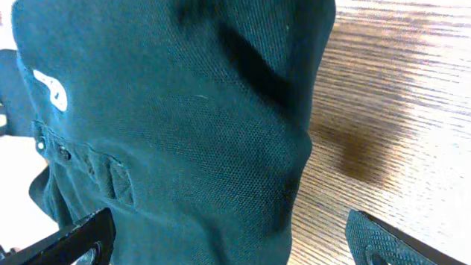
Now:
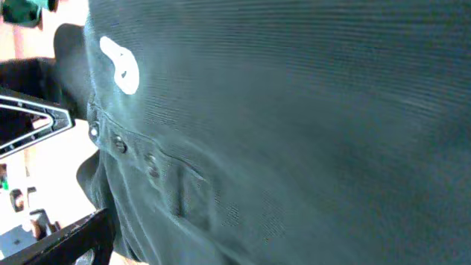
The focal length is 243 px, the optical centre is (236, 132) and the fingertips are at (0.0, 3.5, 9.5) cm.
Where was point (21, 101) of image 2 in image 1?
out of view
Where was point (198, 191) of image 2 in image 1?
[121, 176]
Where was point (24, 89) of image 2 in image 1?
out of view
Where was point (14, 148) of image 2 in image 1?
out of view
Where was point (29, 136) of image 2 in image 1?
out of view
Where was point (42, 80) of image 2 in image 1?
out of view
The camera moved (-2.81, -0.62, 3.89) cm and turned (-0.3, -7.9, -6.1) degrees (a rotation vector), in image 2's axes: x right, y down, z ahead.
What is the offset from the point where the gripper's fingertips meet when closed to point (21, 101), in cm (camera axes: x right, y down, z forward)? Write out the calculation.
Match in image 1: out of view, so can't triangulate
Depth ~ 17.3 cm
Right of the camera ~ -15.5 cm
Down from the camera ~ -2.3 cm
Offset = (right, down, depth) - fingertips = (-15.5, -2.3, 17.3) - (0.0, 3.5, 9.5) = (-15.5, -5.8, 7.8) cm
If I closed now, would that point be between the fingertips? no
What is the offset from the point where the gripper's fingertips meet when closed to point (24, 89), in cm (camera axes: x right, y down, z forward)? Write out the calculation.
Match in image 1: out of view, so can't triangulate
Depth ~ 22.8 cm
Right of the camera ~ -20.2 cm
Down from the camera ~ -4.1 cm
Offset = (right, down, depth) - fingertips = (-20.2, -4.1, 22.8) - (0.0, 3.5, 9.5) = (-20.2, -7.6, 13.3) cm
If I closed now, would that point be between the fingertips? no
